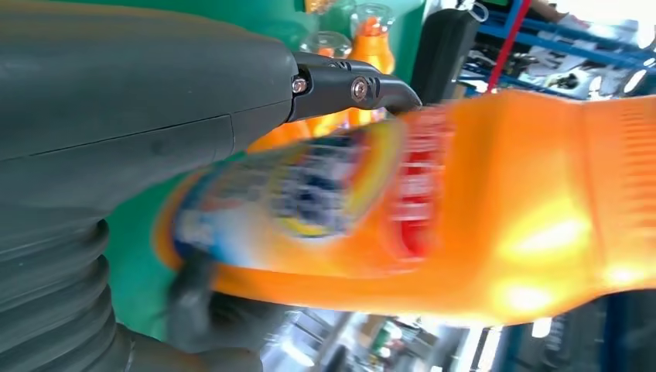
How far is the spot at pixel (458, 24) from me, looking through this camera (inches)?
27.5
